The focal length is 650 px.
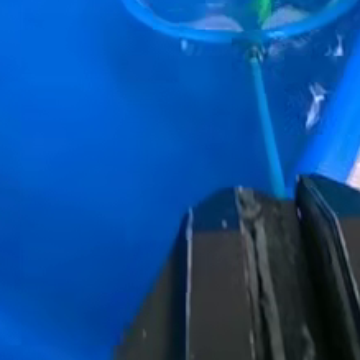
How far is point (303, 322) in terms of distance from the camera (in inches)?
2.55

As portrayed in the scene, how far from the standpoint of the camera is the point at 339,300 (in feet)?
0.205

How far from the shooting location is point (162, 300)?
0.066 metres

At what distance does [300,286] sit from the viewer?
69 mm

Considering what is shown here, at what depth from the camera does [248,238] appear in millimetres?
72

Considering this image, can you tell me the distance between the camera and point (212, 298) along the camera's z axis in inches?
2.47
